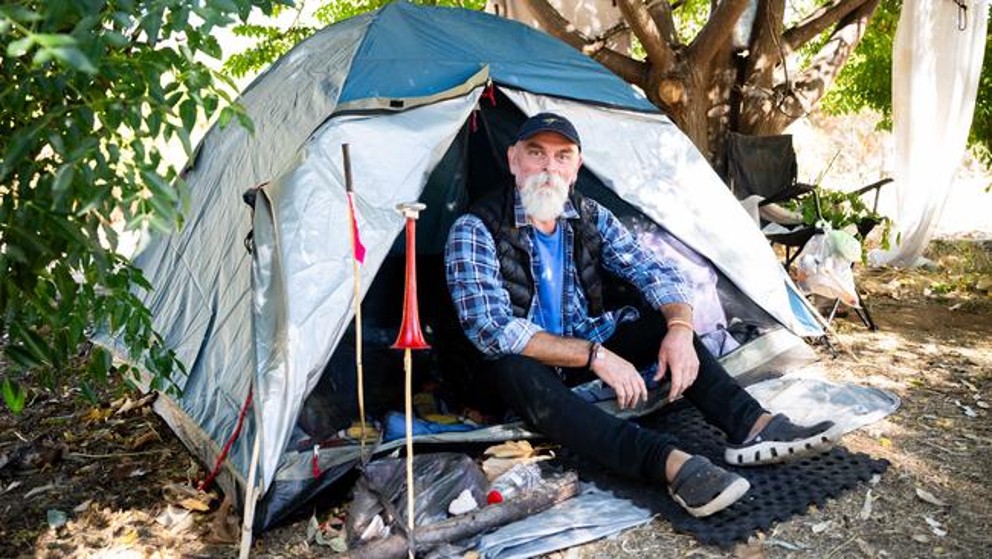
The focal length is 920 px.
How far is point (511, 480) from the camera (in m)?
2.912
